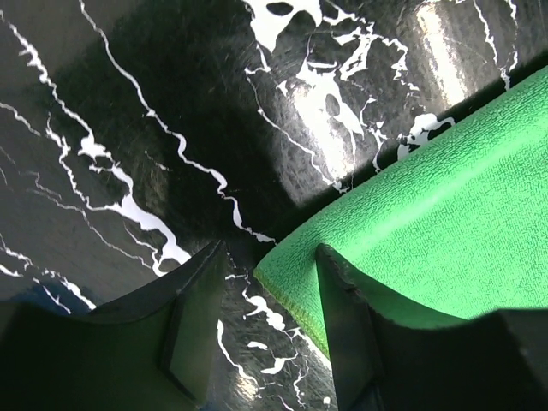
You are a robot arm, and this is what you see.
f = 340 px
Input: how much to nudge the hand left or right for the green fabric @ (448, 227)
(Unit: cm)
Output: right: 8.5 centimetres
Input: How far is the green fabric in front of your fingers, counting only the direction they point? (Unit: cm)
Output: 1.6 centimetres
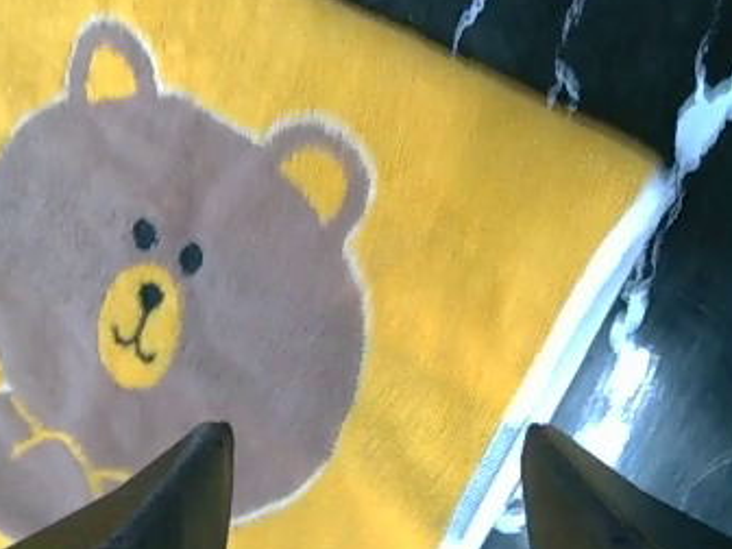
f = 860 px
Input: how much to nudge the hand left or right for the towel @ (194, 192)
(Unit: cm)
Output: left: 5.7 centimetres
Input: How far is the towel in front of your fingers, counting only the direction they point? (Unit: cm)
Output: 12.4 centimetres
